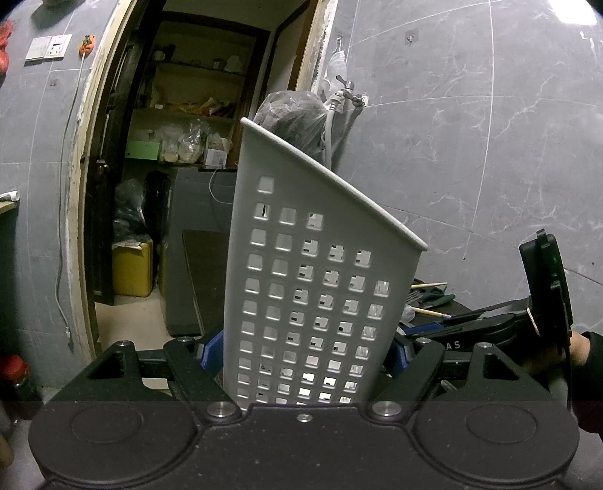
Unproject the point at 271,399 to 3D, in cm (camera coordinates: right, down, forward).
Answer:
(-1.4, 6.1, 11.2)

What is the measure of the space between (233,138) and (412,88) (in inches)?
63.95

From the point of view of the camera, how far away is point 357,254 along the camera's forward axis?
9.5cm

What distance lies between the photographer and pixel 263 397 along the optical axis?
4.43 inches

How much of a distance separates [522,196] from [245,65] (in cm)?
212.9

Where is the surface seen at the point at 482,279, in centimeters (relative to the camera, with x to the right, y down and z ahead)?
(35.3, 3.7, 47.7)

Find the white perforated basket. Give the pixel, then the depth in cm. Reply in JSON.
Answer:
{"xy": [320, 302], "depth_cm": 10.3}

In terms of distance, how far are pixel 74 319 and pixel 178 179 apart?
0.733 m

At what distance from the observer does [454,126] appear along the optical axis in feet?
1.724

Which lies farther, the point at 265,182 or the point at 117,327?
the point at 117,327

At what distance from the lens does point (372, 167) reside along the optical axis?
2.559 ft

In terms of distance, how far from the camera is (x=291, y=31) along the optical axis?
143.7 centimetres

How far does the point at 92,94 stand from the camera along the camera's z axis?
22.54 inches

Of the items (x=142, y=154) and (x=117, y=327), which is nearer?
(x=117, y=327)

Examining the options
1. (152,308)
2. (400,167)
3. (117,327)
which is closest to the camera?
(400,167)

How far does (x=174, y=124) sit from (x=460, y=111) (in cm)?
191.8

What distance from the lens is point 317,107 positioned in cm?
74.8

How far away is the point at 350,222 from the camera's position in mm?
92
